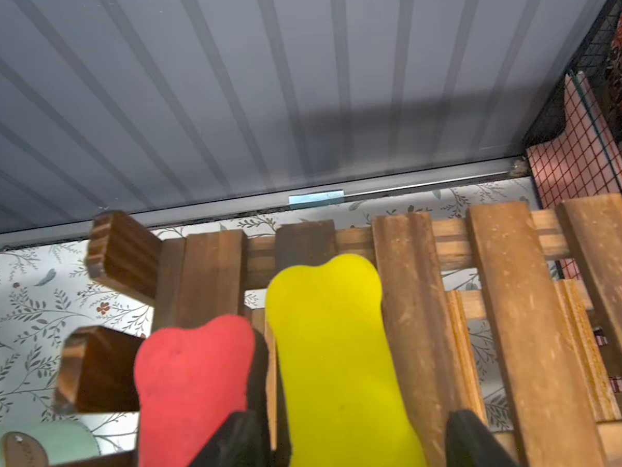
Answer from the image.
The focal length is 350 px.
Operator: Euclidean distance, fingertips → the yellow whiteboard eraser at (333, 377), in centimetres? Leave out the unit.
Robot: 1.4
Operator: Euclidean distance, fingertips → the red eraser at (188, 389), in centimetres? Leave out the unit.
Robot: 4.9
